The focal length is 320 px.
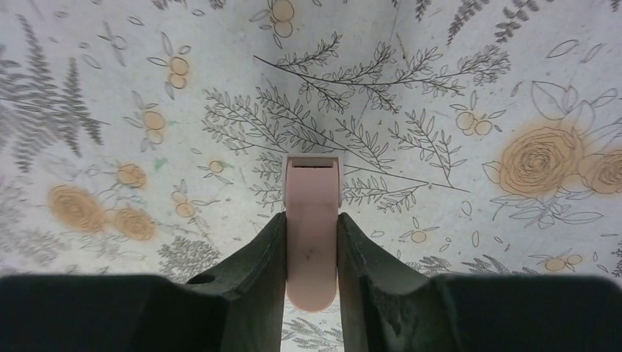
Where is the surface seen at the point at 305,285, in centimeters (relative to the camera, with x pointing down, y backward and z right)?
(4.6, -13.8, -0.4)

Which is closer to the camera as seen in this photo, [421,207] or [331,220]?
[331,220]

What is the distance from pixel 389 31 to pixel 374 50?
10mm

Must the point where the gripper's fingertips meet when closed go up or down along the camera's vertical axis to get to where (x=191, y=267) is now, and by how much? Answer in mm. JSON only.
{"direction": "down", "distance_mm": 46}

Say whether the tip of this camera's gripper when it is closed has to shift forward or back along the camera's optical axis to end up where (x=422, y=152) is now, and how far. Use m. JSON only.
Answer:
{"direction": "forward", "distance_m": 0.024}

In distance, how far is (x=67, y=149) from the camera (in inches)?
7.65

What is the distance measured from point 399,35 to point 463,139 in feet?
0.210

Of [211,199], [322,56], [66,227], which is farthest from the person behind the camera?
[66,227]

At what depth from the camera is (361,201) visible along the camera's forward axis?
7.56 inches

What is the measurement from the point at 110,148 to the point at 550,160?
9.90 inches

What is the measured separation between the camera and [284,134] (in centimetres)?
17.6

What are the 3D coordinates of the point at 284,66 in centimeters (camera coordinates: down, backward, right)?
(-5.7, -15.8, -1.5)

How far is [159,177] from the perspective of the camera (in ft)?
0.647

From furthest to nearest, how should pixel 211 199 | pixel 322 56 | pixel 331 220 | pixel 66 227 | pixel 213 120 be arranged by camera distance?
pixel 66 227 > pixel 211 199 > pixel 213 120 > pixel 322 56 > pixel 331 220

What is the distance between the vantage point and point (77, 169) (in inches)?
7.89

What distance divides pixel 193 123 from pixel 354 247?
0.125 meters

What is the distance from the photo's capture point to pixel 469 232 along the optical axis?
195mm

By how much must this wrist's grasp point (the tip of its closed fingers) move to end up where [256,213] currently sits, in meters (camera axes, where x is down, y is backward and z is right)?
(0.003, -0.054, -0.036)

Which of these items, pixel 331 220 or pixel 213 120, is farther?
pixel 213 120

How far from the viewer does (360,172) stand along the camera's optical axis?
183 millimetres

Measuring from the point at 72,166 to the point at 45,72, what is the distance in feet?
0.190

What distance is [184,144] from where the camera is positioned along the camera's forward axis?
0.606 ft

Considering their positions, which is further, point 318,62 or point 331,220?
point 318,62

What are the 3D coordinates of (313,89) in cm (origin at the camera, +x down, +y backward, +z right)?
(-4.6, -16.3, 0.0)

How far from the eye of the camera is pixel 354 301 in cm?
7.6

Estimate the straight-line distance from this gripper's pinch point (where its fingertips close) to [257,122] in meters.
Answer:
0.063
